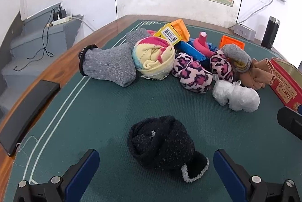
Prompt: Looking at this photo, what's the depth of the black sock at (163, 145) (cm)? Digits only.
Response: 10.9

Prompt: Not the length, the width: how wide is the black sock at (163, 145) (cm)? Digits only.
Response: 4.9

